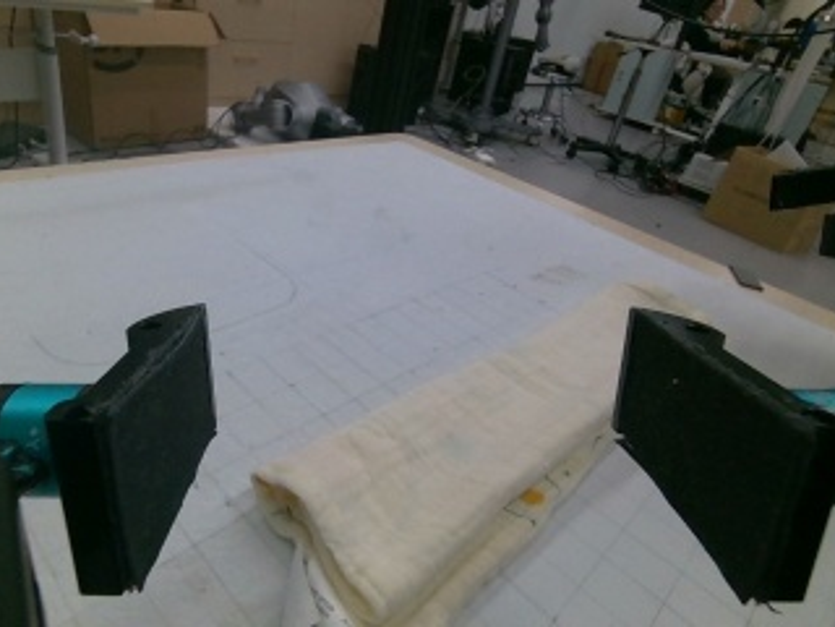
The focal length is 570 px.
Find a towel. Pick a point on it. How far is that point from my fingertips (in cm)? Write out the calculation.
Where the fingertips would meet: pixel (408, 351), depth ≈ 11.4 cm
Towel: pixel (408, 502), depth ≈ 20.4 cm
Ahead = object depth - fingertip depth = 20.4 - 11.4 = 9.0 cm
Right of the fingertips ≈ 0.8 cm
Down from the fingertips ≈ 6.1 cm
Distance = √(ahead² + right² + down²) = √(9.0² + 0.8² + 6.1²) = 10.9 cm
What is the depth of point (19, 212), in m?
0.369
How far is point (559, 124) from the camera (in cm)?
379.3
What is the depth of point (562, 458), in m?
0.238
